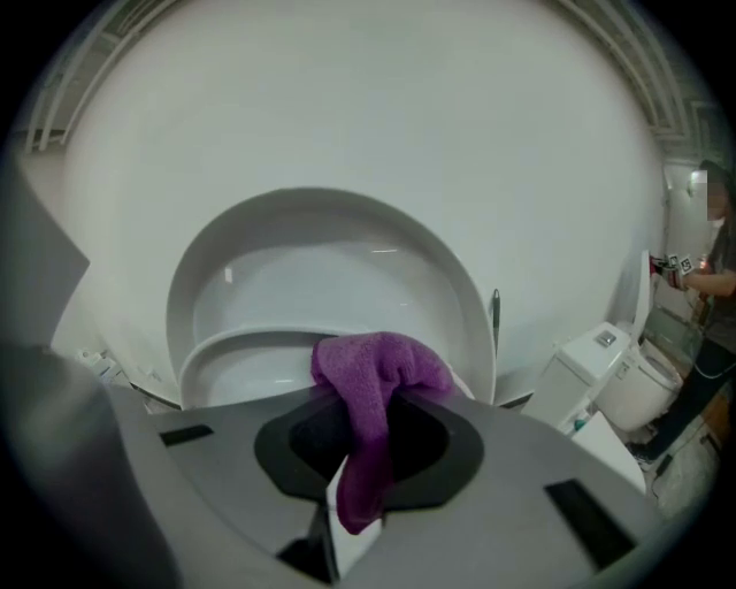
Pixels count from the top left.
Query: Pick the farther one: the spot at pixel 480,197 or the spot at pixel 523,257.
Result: The spot at pixel 523,257
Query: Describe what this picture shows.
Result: A gripper holds a purple cloth in front of a rounded white basin, with a toilet and a person off to the right.
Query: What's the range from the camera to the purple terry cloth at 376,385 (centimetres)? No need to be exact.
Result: 9 centimetres
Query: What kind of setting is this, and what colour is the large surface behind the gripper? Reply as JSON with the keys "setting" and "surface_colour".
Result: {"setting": "bathroom-like area", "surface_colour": "white"}
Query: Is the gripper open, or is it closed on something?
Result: Closed on something soft
